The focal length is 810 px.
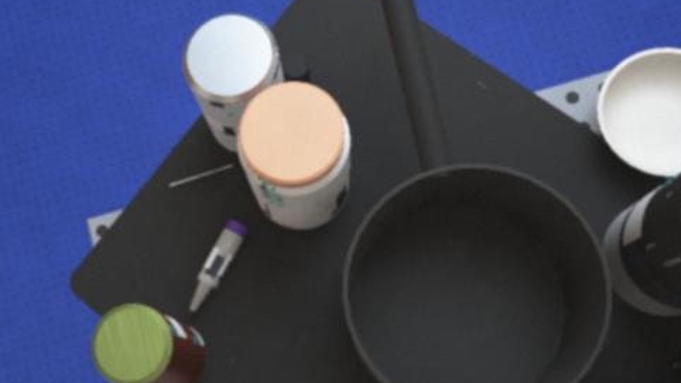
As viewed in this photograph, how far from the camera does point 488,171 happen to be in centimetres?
56.3

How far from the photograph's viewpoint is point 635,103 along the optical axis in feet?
2.178

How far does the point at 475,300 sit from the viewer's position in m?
0.625

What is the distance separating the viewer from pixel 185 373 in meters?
0.556

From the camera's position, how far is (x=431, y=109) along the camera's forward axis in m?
0.561

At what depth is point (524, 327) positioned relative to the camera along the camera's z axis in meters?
0.620

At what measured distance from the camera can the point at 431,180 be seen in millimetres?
570

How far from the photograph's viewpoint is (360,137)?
2.177 ft

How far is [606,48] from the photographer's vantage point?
157.7 centimetres
